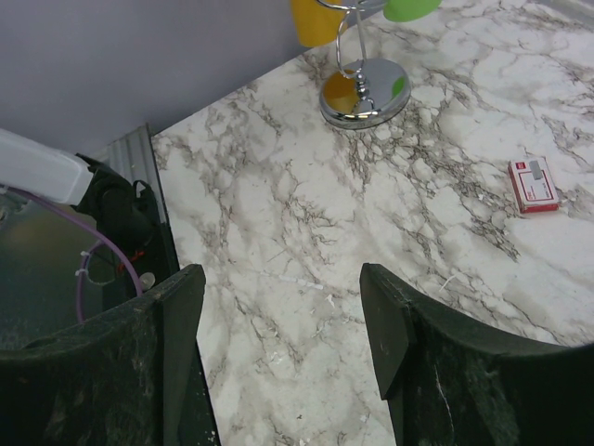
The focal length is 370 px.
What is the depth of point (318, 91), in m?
0.640
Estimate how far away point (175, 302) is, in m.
0.111
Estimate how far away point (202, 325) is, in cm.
47.0
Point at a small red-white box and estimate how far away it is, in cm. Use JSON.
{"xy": [535, 190], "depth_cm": 41.1}
